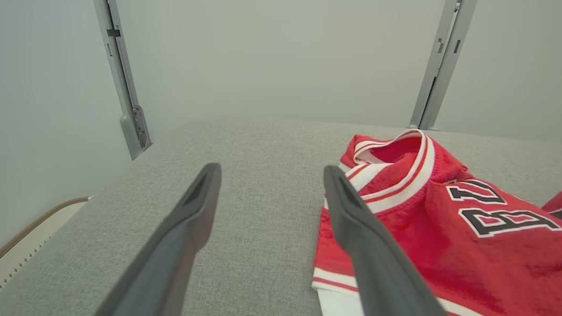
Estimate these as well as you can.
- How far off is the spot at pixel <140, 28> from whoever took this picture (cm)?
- 78.5 centimetres
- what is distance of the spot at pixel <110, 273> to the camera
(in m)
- 0.217 metres
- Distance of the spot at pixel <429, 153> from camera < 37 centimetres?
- Yes
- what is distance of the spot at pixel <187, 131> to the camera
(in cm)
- 48.0 centimetres
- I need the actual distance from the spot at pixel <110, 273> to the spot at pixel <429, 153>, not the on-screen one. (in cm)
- 31.7 centimetres
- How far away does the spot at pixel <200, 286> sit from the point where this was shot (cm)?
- 21.2 centimetres
